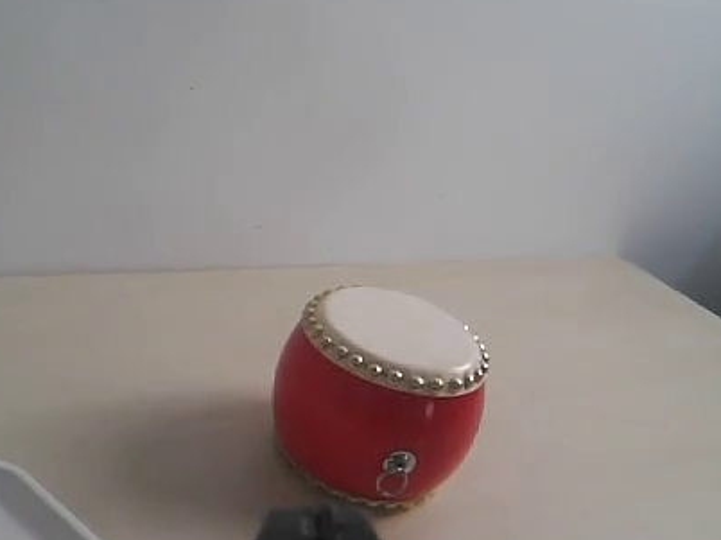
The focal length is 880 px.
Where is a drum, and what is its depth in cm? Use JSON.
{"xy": [377, 417], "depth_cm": 50.9}
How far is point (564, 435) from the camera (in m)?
0.692
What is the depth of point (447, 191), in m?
0.892
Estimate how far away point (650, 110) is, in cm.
98.4
